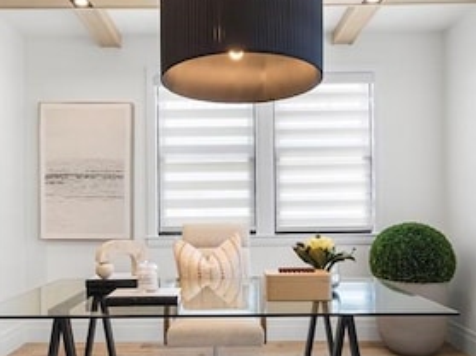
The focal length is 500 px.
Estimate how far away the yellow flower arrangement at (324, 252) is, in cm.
230.7
